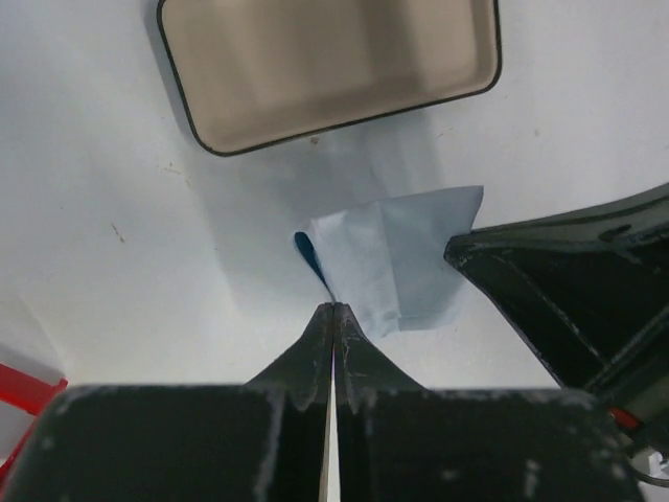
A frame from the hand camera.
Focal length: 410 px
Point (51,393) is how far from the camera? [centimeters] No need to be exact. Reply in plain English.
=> The estimated depth of point (51,393) from the camera is 18 cm.
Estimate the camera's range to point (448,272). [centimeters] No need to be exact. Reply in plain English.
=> The camera depth at point (448,272) is 20 cm.
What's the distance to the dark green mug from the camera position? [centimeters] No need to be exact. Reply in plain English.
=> There isn't a dark green mug in this view.
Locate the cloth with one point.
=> (392,267)
